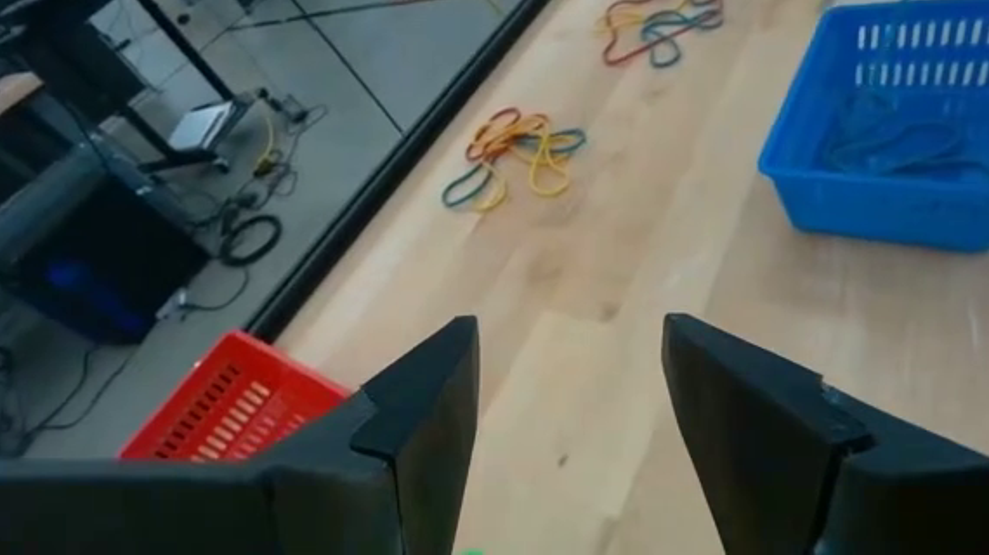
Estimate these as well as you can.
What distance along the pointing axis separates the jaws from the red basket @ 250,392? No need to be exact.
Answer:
23 centimetres.
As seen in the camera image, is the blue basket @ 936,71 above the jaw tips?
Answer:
Yes.
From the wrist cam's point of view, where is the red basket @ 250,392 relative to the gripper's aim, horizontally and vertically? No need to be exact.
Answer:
Left by 19 centimetres, then down by 17 centimetres.
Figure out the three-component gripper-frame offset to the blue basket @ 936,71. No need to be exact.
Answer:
Right by 24 centimetres, then up by 4 centimetres, then forward by 26 centimetres.
